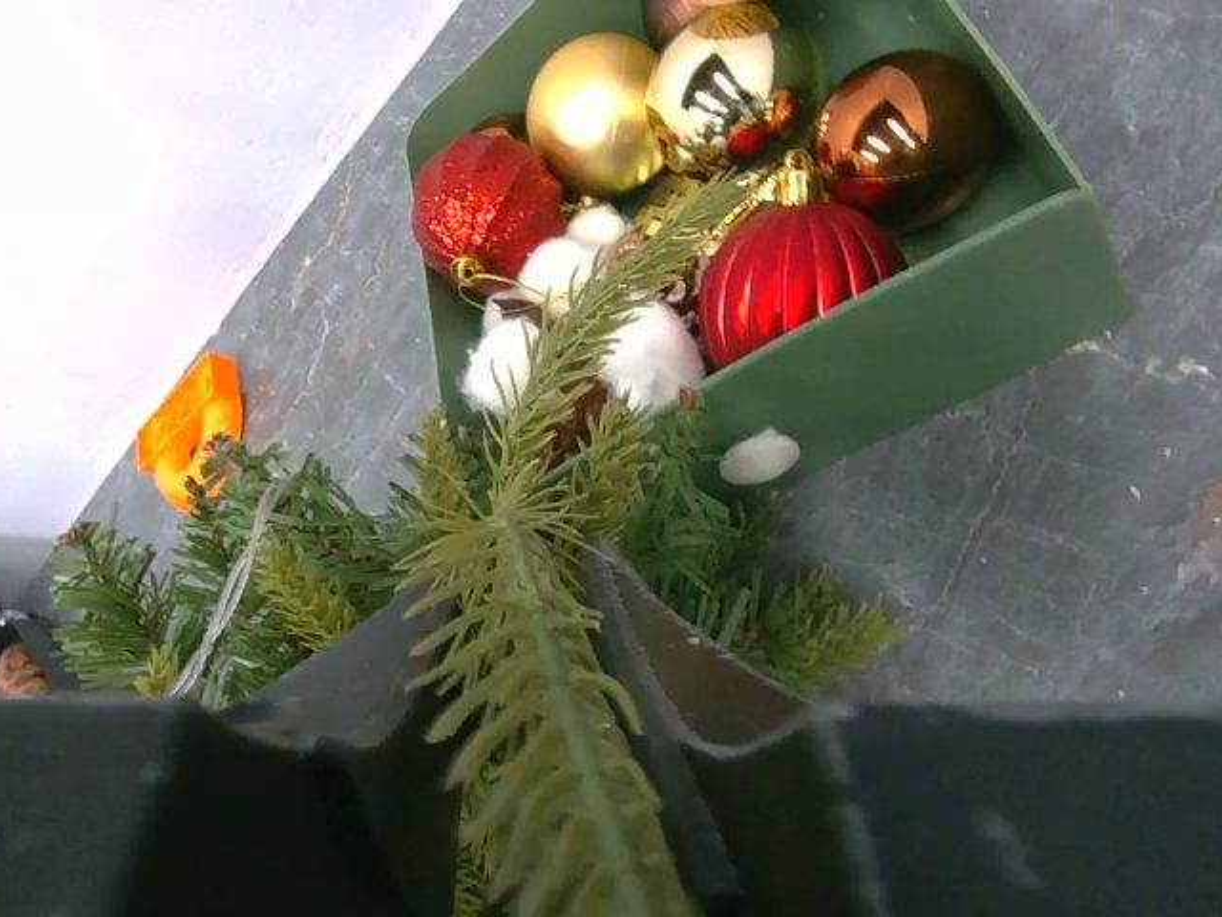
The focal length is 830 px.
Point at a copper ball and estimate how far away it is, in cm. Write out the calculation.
Location: (907, 125)
Edges: (830, 96), (983, 175)
Span in the image = √((983 - 830)² + (175 - 96)²) = 172 px
Physical span ≈ 4.6 cm
Distance from the camera = focal length · physical span / span in the image = 830 · 4.6 / 172 = 22.2 cm
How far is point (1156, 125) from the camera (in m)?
0.210
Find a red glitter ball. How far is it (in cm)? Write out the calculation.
Location: (487, 209)
Edges: (413, 211), (562, 202)
Span in the image = √((562 - 413)² + (211 - 202)²) = 149 px
Physical span ≈ 5.3 cm
Distance from the camera = focal length · physical span / span in the image = 830 · 5.3 / 149 = 29.5 cm
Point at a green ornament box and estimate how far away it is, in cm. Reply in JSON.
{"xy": [1009, 287], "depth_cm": 17.9}
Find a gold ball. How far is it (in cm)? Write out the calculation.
Location: (739, 65)
Edges: (655, 111), (819, 53)
Span in the image = √((819 - 655)² + (111 - 53)²) = 174 px
Physical span ≈ 5.1 cm
Distance from the camera = focal length · physical span / span in the image = 830 · 5.1 / 174 = 24.3 cm
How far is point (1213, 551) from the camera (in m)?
0.180
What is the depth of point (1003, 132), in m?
0.217
